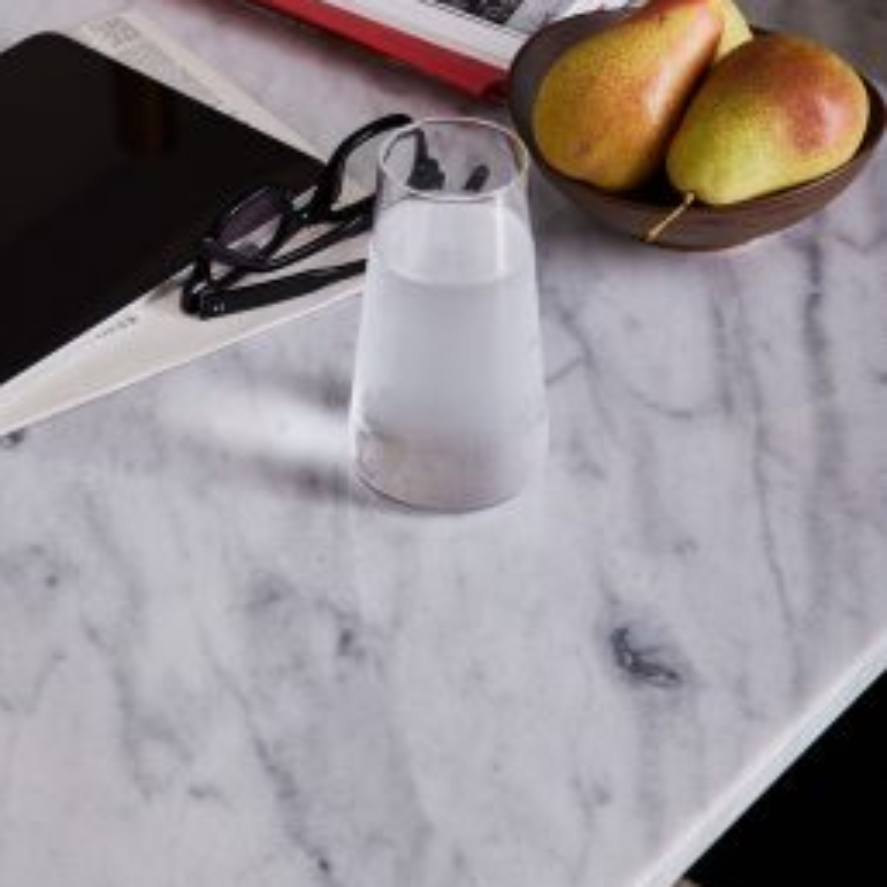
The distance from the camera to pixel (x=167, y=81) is 1.6 meters.
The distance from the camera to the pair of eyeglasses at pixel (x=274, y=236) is 1.5 meters.
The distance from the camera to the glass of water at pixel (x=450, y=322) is 1.3 meters.
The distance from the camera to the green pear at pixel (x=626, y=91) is 1.5 meters.
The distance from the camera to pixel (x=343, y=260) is 1.5 meters.
